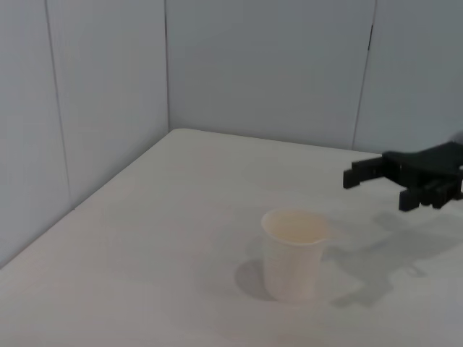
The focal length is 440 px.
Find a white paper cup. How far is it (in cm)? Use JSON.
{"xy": [298, 233], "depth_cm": 49.0}
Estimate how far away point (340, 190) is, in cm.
72.5
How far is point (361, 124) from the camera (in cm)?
87.8
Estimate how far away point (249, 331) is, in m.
0.43
